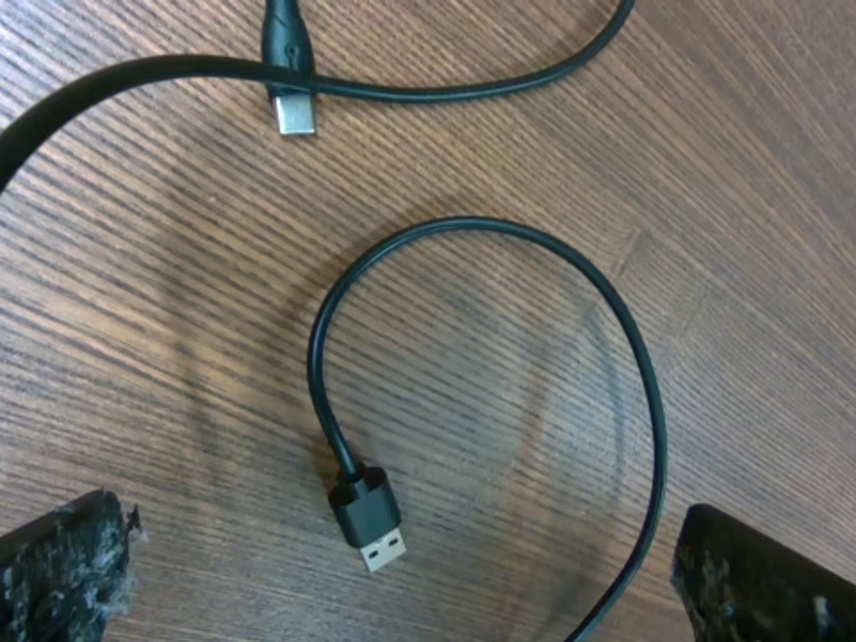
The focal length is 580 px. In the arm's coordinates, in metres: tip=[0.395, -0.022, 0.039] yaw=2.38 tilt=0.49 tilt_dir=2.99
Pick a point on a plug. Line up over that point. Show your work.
Plug: pixel (362, 500)
Going straight down, the gripper lands at: (326, 430)
Error right in the picture ≈ 0.008 m
Error up in the picture ≈ -0.019 m
Picture right, in the arm's axes = (cos(yaw), sin(yaw)) = (cos(2.38), sin(2.38)) = (-0.724, 0.690)
Picture up, in the arm's axes = (-sin(yaw), cos(yaw)) = (-0.690, -0.724)
Move = error right · picture right + error up · picture up = 0.008 · (-0.724, 0.690) + (-0.019) · (-0.690, -0.724) = (0.007, 0.019) m
Goal = tip + move = (0.395, -0.022) + (0.007, 0.019) = (0.402, -0.003) m
Distance to move = √(0.007² + 0.019²) = 0.02025 m
Lined up already (within 0.02 m)? 0.02025 ≥ 0.02, so no
